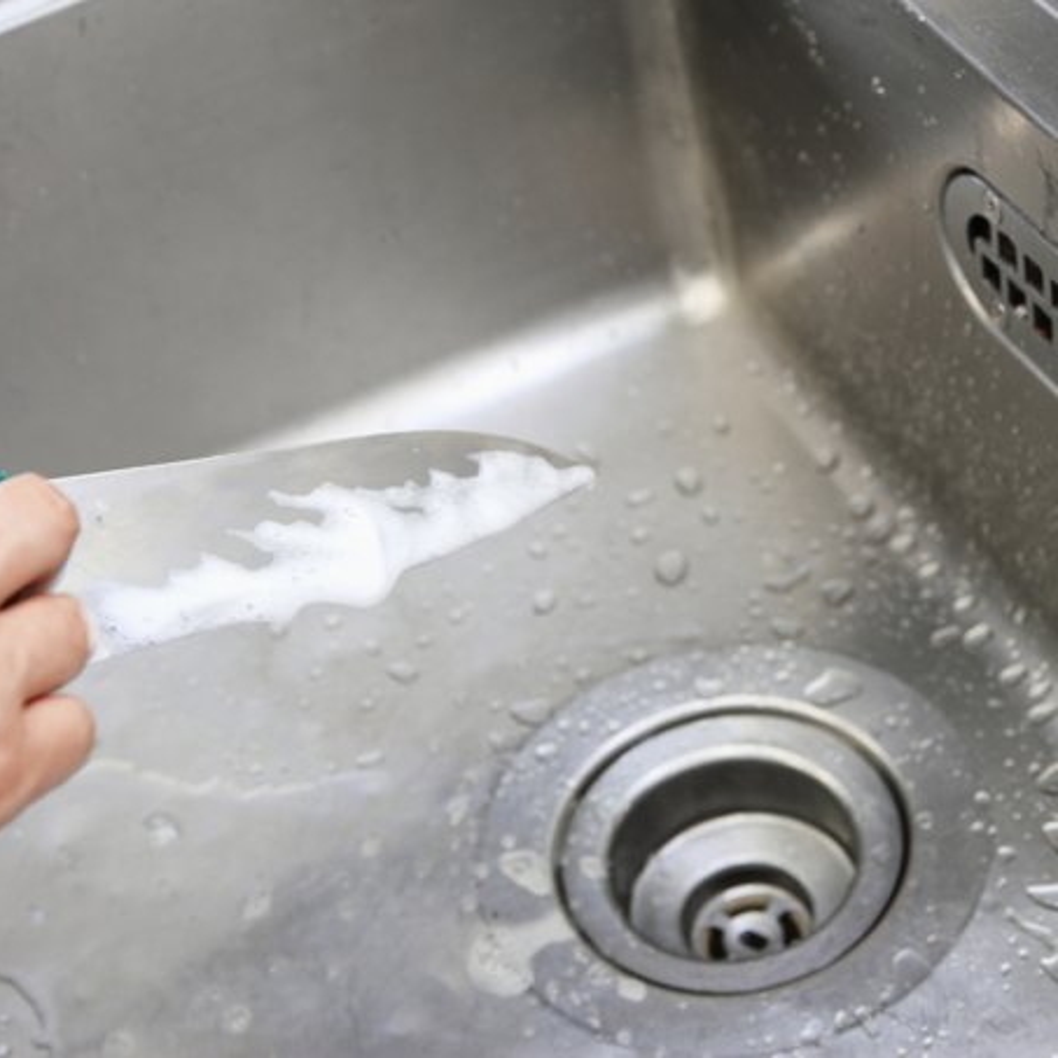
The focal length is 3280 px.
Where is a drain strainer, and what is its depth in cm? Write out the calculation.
Location: (734, 848)
Edges: (561, 886), (898, 816)
Apparent span = √((898 − 561)² + (886 − 816)²) = 344 px
Actual span ≈ 10.5 cm
Depth = focal length × actual span / apparent span = 3280 × 10.5 / 344 = 100.1 cm
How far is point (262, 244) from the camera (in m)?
1.08
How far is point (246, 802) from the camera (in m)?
1.02
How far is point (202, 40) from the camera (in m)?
1.03
